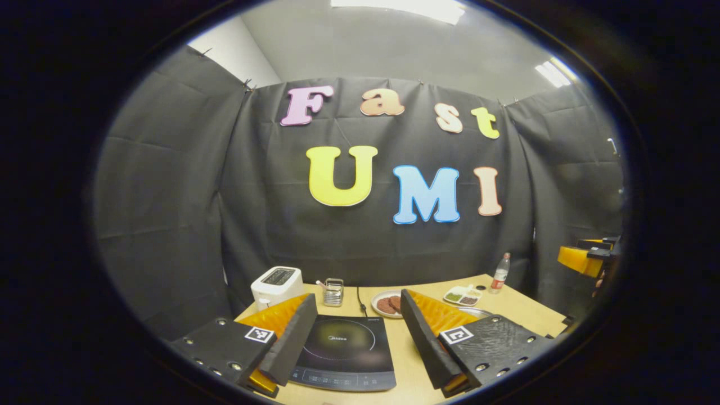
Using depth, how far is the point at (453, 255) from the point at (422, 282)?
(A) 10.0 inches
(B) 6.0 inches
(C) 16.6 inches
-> (A) 10.0 inches
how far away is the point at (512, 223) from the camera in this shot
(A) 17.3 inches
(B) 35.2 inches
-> (B) 35.2 inches
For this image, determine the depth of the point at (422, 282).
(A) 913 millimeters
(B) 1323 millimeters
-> (A) 913 millimeters
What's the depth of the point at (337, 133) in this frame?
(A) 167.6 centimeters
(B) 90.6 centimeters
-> (B) 90.6 centimeters
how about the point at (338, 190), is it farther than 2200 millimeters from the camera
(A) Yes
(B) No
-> (B) No
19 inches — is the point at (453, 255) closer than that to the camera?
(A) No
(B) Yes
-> (A) No
